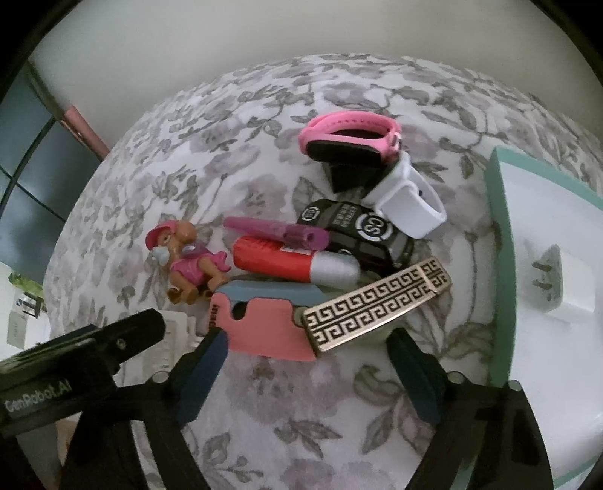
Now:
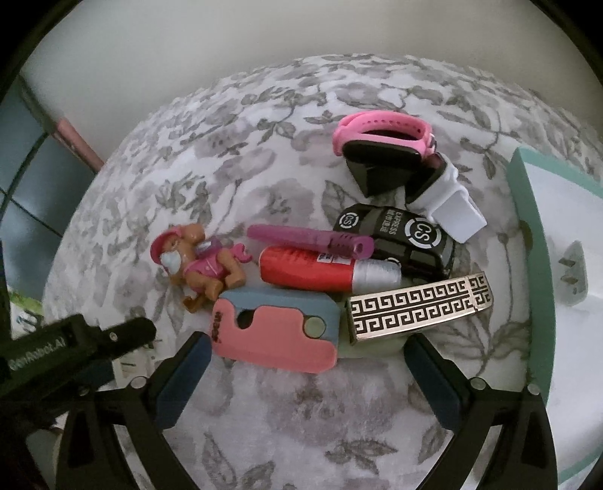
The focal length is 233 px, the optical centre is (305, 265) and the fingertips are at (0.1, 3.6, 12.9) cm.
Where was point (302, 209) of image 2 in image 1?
[274, 203]
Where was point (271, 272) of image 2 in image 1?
[242, 259]
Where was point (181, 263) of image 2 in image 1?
[169, 257]
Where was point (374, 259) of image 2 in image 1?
[330, 251]
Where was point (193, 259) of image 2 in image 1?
[180, 256]
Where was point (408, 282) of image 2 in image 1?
[364, 275]
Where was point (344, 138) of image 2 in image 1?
[308, 137]
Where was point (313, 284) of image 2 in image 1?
[277, 271]
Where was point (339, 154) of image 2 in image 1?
[304, 153]
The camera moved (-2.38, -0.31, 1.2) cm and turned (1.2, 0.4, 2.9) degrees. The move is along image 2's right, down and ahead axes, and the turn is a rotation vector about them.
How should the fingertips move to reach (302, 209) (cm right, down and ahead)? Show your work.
In image 1: (274, 203)
Lens distortion: small
Without the rotation = (274, 203) rotated by (-1.2, -0.4, -2.9) degrees = (270, 210)
Parallax in x = 270 - 302 = -32 px
Pixels from centre = 270 - 305 = -35 px
Depth = (focal length * move right - pixels from centre * move ahead) / parallax = (233 * (-2.38) - (-35) * 1.2) / (-32) = (-554.54 - (-42)) / (-32) = -512.54 / (-32) = 16.0 cm
Right of the camera = (x - centre x) * depth / focal length = (302 - 305) * 16.0 / 233 = -0.2 cm
Down from the camera = (y - centre y) * depth / focal length = (209 - 265) * 16.0 / 233 = -3.8 cm
Offset = (right, down, depth) - fingertips = (-0.2, -3.8, 16.0) - (0.1, 3.6, 12.9) = (-0.3, -7.4, 3.1) cm
Between the fingers? no
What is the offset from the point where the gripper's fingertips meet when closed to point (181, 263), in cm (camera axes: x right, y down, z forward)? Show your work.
In image 1: (169, 257)
Lens distortion: too large to triangulate
Estimated depth ≈ 13.5 cm
Right of the camera ≈ -8.0 cm
Down from the camera ≈ -0.1 cm
Offset = (right, down, depth) - fingertips = (-8.0, -0.1, 13.5) - (0.1, 3.6, 12.9) = (-8.1, -3.7, 0.6) cm
Between the fingers? no
